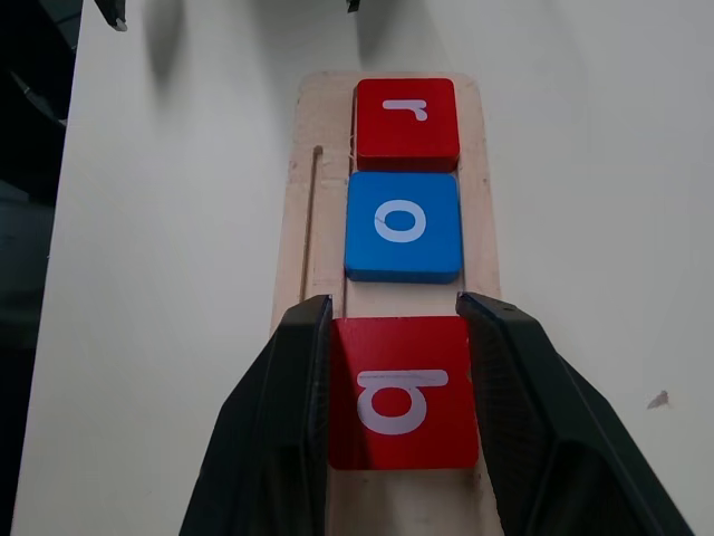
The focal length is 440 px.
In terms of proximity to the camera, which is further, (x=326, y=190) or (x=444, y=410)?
(x=326, y=190)

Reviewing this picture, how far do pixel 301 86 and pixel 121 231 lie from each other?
77mm

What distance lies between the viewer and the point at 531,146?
143mm

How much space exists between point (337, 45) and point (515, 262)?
0.342 ft

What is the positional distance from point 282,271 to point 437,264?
43 mm

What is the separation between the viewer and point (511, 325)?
0.07 m

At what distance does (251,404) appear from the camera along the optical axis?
64 mm

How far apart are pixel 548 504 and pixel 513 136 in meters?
0.12

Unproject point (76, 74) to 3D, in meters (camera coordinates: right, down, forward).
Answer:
(-0.106, -0.075, 0.169)

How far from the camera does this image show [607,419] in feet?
0.20

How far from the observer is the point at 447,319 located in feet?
0.31

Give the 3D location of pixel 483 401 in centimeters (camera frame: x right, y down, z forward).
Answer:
(2.5, 2.5, 8.3)

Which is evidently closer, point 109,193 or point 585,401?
point 585,401

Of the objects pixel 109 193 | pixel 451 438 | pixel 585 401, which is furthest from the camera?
pixel 109 193

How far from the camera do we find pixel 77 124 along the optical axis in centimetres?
16.0

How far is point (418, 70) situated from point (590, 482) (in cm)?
14.1

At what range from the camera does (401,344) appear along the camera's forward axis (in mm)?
96

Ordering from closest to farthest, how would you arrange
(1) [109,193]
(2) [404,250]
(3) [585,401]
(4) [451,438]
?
(3) [585,401]
(4) [451,438]
(2) [404,250]
(1) [109,193]

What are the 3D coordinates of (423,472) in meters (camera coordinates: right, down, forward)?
(0.017, 0.048, 0.102)

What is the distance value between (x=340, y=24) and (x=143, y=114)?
82 millimetres

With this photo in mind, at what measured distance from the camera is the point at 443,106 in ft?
0.43

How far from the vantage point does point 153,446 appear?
11.7 centimetres

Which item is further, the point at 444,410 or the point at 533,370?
the point at 444,410
